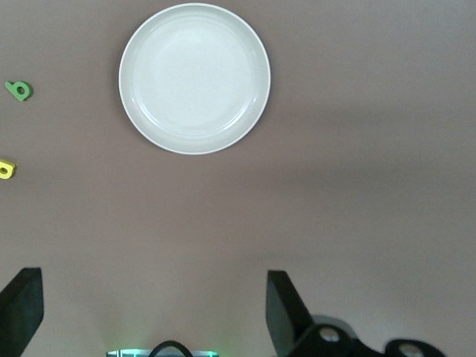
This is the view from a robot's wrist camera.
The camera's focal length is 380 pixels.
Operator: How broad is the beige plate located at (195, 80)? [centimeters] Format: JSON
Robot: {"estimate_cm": 19.9}
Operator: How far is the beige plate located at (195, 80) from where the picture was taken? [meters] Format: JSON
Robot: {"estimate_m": 0.517}
